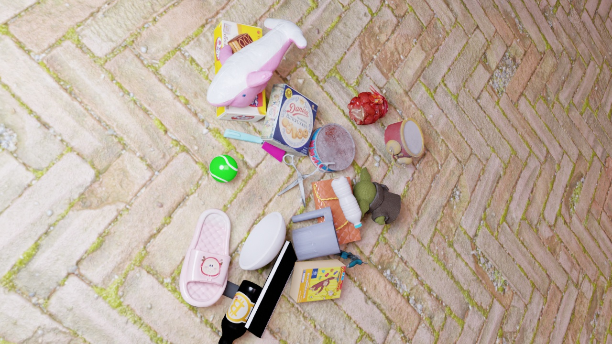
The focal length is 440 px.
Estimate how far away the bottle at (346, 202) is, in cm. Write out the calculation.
Edges: (337, 178), (359, 227)
Actual size ≈ 13.9 cm
Size in the image = sqrt((359 - 337)^2 + (227 - 178)^2) = 54 px
Distance = focal length * actual size / size in the image = 440 * 13.9 / 54 = 113.3 cm
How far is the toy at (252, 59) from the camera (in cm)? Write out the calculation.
Edges: (290, 21), (209, 103)
Actual size ≈ 26.3 cm
Size in the image = sqrt((290 - 209)^2 + (103 - 21)^2) = 115 px
Distance = focal length * actual size / size in the image = 440 * 26.3 / 115 = 100.6 cm
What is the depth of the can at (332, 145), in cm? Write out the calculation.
Edges: (332, 123), (332, 172)
Actual size ≈ 13.2 cm
Size in the image = 172 - 123 = 49 px
Distance = focal length * actual size / size in the image = 440 * 13.2 / 49 = 118.5 cm
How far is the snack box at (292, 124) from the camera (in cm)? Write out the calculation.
Edges: (296, 90), (282, 149)
Actual size ≈ 15.3 cm
Size in the image = sqrt((296 - 282)^2 + (149 - 90)^2) = 61 px
Distance = focal length * actual size / size in the image = 440 * 15.3 / 61 = 110.4 cm
